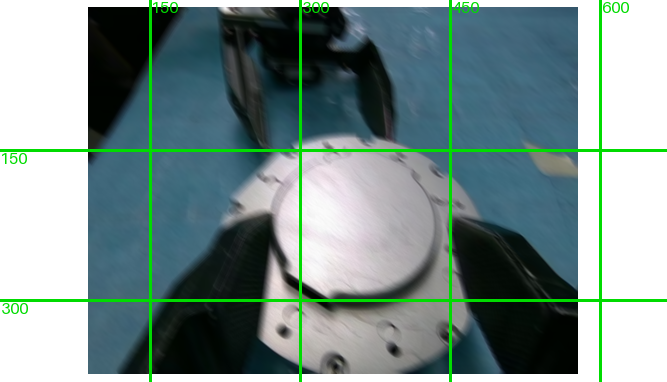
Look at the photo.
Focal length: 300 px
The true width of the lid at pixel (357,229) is 0.053 metres.
